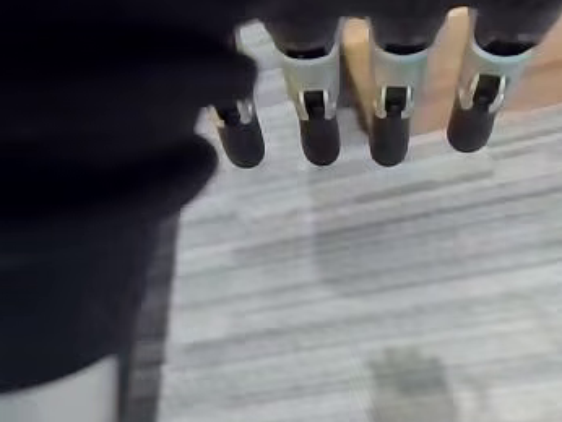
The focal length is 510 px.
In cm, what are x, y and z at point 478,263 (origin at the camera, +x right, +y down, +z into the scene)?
(21.9, 5.8, 55.0)

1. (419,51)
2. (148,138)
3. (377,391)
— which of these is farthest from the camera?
(377,391)

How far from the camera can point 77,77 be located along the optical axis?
0.220 ft

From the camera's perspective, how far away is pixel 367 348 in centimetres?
55.1

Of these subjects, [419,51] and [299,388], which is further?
[299,388]

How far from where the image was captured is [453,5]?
3.43 inches

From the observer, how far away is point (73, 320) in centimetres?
9.4

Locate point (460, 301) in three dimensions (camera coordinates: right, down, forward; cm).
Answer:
(19.5, 9.8, 54.1)

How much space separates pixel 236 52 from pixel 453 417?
1.674 feet

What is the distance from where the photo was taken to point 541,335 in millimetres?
506

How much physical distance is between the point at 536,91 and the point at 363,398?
0.415m

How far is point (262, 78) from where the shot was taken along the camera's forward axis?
2.557ft

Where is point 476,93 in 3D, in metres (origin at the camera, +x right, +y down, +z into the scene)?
(0.060, -0.036, 0.153)

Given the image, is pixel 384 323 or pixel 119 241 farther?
pixel 384 323

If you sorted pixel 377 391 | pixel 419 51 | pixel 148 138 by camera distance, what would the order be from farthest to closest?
pixel 377 391
pixel 419 51
pixel 148 138

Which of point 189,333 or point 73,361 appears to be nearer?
point 73,361

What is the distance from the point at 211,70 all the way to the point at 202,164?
0.015m

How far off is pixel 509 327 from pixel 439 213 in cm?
14.8

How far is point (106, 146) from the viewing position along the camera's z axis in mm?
71

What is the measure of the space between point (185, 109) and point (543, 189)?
0.578 m

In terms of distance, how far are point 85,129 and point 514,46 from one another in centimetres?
11.4

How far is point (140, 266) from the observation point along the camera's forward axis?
0.285ft

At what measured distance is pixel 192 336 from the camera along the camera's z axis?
0.626 m
